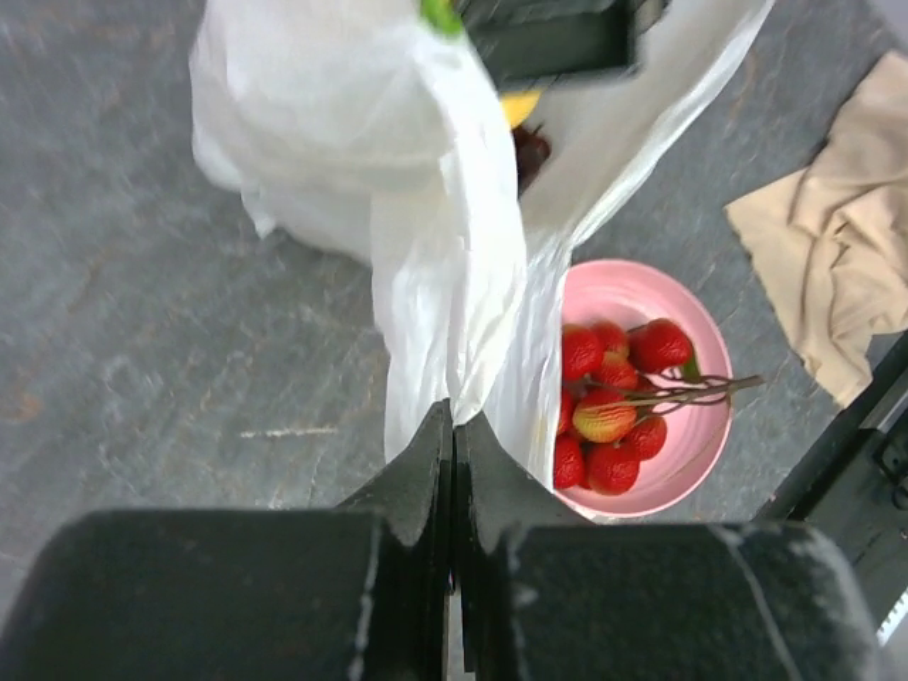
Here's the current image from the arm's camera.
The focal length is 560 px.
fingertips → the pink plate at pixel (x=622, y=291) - 13.5 inches.
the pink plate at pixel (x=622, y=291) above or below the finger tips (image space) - Above.
